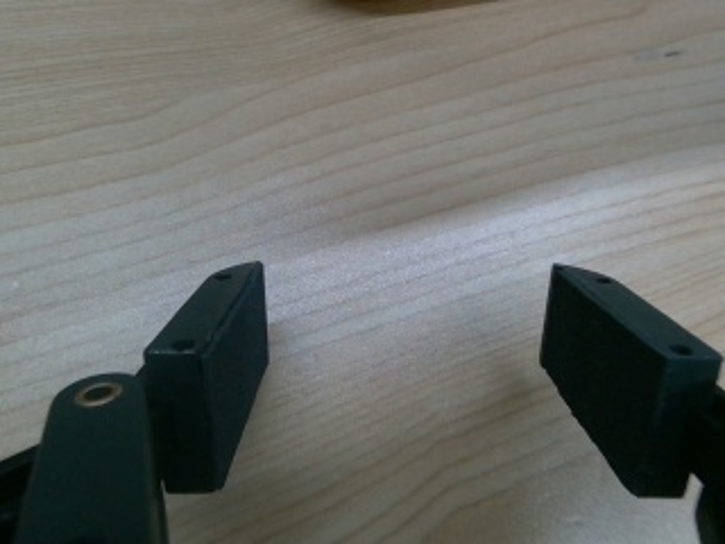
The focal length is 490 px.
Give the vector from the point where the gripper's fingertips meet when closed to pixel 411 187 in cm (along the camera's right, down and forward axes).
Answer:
(0.4, -3.0, 1.6)

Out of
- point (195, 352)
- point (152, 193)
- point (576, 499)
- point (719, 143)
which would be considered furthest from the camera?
point (719, 143)

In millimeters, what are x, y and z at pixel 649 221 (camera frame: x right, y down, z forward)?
(77, -14, 131)

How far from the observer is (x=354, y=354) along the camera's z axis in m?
0.11

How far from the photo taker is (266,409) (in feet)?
0.34

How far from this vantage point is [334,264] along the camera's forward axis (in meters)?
0.12

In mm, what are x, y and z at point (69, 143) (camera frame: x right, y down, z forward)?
(-76, -33, 126)

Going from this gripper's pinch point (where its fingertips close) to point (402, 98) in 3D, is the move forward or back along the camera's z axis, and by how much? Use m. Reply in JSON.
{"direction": "forward", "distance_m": 0.028}

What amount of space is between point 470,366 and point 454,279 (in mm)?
21

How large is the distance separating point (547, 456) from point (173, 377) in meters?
0.08

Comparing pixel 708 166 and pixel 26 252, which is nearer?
pixel 26 252

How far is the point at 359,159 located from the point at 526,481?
87mm

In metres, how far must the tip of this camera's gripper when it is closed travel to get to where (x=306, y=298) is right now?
0.02

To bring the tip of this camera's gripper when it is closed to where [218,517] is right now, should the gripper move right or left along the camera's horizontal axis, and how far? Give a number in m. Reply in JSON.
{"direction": "left", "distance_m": 0.036}

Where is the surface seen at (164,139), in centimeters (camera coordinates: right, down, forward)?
(-5.2, -3.5, 12.9)

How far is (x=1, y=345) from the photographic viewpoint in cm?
10.4

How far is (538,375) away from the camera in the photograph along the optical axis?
0.11 metres

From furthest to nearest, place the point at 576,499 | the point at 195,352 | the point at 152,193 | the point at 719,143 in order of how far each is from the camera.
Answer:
the point at 719,143
the point at 152,193
the point at 576,499
the point at 195,352

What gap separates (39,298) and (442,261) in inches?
3.67

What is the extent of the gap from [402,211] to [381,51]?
0.06 meters

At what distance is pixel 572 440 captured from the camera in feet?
0.35

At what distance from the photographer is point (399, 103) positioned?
14.1cm

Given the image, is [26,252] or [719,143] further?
[719,143]

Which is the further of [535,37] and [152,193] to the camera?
[535,37]

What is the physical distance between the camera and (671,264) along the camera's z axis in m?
0.13

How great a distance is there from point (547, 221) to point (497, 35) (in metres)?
0.07

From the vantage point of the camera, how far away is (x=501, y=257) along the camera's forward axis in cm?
12.3
